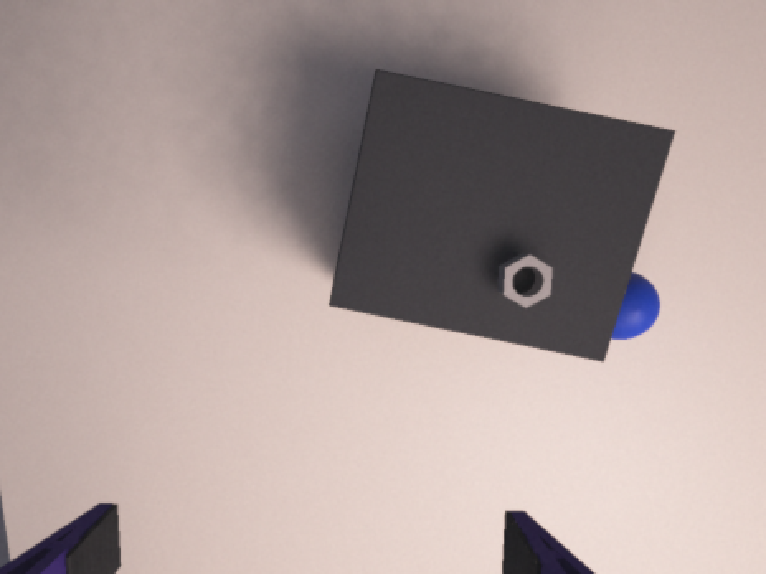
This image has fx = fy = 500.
[request] How much more forward travel do the fingers need to be level with the box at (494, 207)?
[reply] 9.7 centimeters
[request] how far up or down should you move the gripper, in its own frame, to line up on the box?
[reply] up by 9.2 centimeters
[request] How far are you from the nut? Measure from the fingertips.
[reply] 14.1 centimeters
